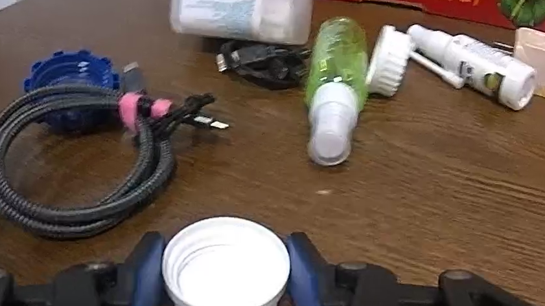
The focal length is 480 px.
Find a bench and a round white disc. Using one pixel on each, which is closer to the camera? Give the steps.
Bench: pixel (452, 181), depth: about 20.8 cm
Round white disc: pixel (391, 61), depth: about 25.2 cm
Compare the depths: 20.8 < 25.2
Closer: bench
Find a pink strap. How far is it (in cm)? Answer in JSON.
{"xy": [129, 109], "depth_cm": 23.0}
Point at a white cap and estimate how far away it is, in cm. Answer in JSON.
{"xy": [225, 272], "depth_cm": 13.2}
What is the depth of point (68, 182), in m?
0.218
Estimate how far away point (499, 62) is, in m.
0.257
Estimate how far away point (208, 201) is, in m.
0.205
